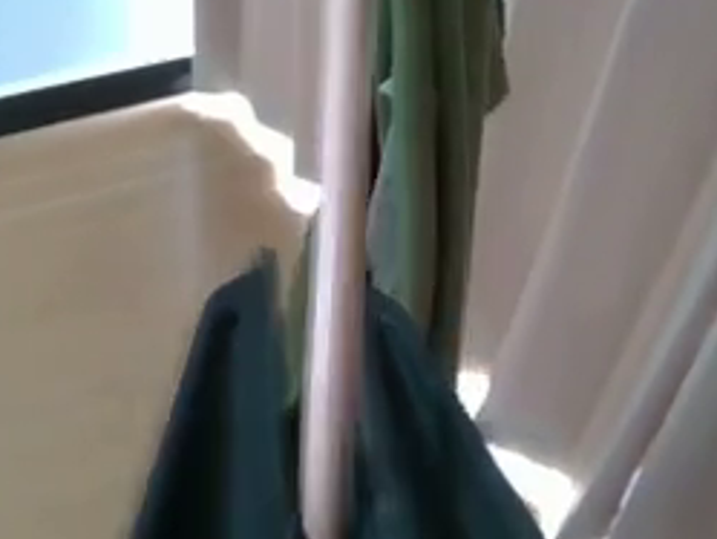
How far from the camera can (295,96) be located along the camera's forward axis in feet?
4.846

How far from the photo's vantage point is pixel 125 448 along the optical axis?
4.314ft

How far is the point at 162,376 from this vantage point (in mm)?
1419

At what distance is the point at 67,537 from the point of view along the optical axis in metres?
1.209

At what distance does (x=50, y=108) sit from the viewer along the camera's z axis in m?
1.887
